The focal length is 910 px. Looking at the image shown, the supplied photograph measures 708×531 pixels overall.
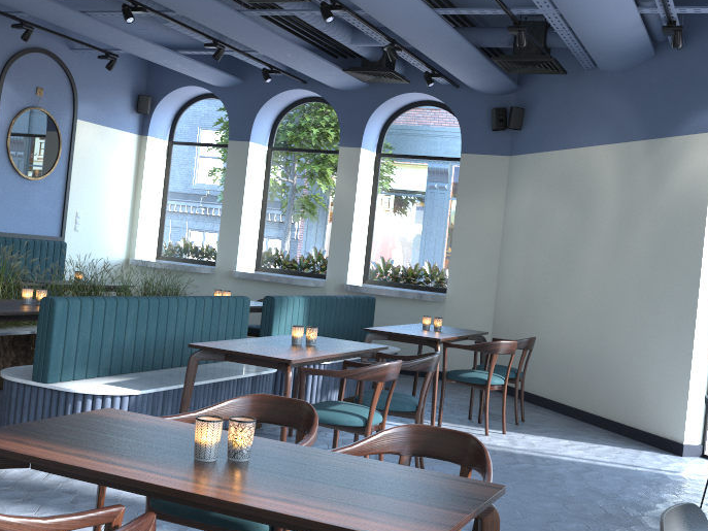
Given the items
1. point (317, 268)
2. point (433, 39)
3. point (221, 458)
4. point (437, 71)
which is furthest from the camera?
point (317, 268)

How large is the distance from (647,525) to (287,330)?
3658 mm

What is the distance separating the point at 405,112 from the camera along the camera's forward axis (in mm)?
11570

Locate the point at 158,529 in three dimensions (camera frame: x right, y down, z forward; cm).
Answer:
(-92, 124, 435)

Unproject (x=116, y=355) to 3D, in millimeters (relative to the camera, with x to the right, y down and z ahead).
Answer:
(-1506, 569, 5882)

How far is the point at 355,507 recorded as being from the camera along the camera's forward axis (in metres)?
2.29

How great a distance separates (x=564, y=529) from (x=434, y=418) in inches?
101

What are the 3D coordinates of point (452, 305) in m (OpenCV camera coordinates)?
(1.16, 0.47, 10.72)

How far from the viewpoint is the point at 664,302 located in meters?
7.81

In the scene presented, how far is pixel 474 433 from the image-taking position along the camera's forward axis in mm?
7555

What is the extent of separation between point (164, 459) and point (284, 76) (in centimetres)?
961

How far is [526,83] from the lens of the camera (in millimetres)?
10293

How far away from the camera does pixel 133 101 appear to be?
12.4 meters

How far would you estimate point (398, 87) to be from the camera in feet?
36.4

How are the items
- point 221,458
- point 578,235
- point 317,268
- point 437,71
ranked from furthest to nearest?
point 317,268, point 437,71, point 578,235, point 221,458

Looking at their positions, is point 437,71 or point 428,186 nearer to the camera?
point 437,71

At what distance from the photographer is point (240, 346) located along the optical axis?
5.51m

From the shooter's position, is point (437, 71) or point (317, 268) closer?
point (437, 71)

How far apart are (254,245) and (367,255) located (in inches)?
63.8

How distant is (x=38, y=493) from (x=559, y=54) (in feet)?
23.4

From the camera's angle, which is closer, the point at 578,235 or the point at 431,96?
the point at 578,235

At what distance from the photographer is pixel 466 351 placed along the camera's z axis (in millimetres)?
10639

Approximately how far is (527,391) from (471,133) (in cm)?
309
